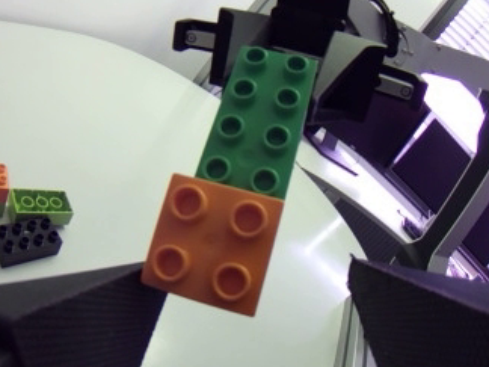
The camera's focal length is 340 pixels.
Is the orange brick near (215, 234) more than 7 cm wide, edge to edge? Reply YES or NO.
Answer:
NO.
Which one is closer up, the orange brick near (215, 234) or the long green brick near (248, 157)?
Answer:
orange brick
